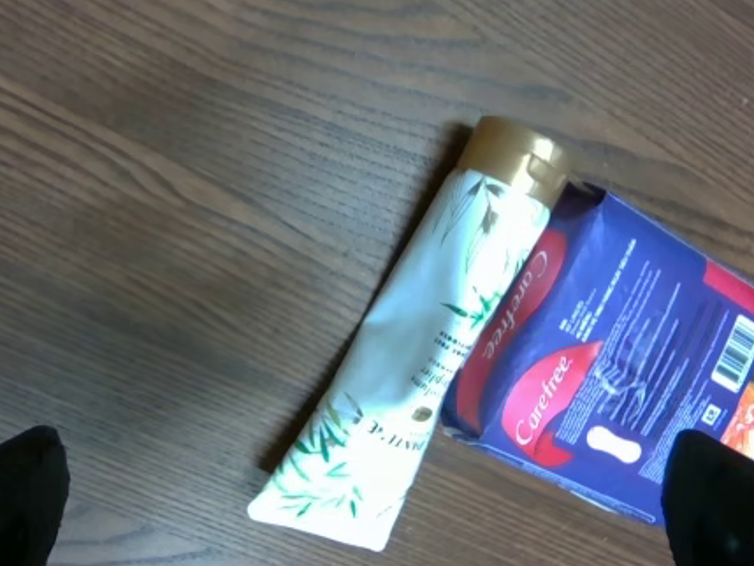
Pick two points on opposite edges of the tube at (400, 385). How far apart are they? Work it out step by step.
True span ≈ 20.7 cm
Opposite edges: (313, 532), (547, 140)
Span in the image = √((547 - 313)² + (532 - 140)²) = 457 px
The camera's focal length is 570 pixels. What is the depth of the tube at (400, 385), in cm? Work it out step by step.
Distance = focal length · true span / span in the image = 570 · 20.7 / 457 = 25.8 cm
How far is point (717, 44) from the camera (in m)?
0.30
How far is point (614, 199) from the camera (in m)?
0.24
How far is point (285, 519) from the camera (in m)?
0.26
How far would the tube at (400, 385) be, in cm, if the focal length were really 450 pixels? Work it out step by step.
Distance = focal length · true span / span in the image = 450 · 20.7 / 457 = 20.4 cm
